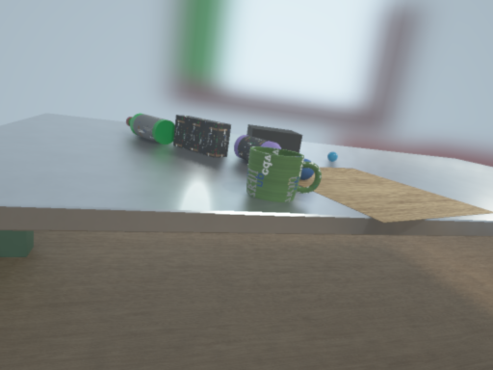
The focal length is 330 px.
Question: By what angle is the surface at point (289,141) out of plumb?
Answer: about 0 deg

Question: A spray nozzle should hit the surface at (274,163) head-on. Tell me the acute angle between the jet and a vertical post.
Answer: about 90 deg

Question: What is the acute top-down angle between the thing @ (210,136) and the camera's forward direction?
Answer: about 51 deg

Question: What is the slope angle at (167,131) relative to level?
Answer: about 90 deg

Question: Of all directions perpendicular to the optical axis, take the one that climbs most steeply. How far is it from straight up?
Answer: about 14 deg

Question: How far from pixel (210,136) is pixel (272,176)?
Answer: about 0.345 m

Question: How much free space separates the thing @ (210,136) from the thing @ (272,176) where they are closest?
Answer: about 0.249 m

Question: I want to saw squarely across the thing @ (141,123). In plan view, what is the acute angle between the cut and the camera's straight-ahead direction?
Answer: about 46 deg

